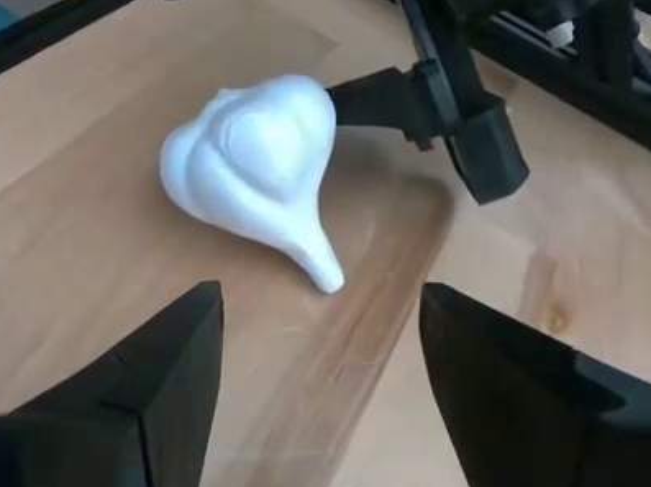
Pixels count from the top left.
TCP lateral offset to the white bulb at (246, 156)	1.8 cm left
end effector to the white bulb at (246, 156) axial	5.4 cm
